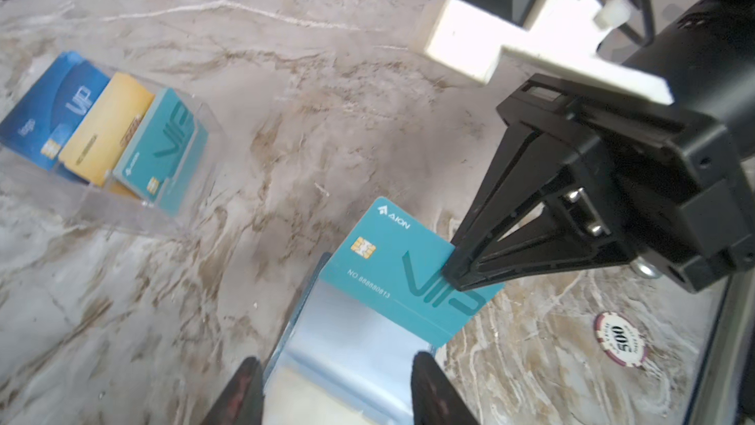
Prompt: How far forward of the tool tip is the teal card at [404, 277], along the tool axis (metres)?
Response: I'd say 0.078 metres.

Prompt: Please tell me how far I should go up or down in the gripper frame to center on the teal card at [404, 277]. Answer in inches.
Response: Go 1.4 inches down.

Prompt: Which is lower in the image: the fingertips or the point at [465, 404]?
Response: The point at [465, 404] is lower in the image.

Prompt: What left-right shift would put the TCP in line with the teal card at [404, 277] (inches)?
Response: Around 1.5 inches to the right.

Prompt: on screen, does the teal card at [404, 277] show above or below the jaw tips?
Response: In the image, the teal card at [404, 277] is above the jaw tips.

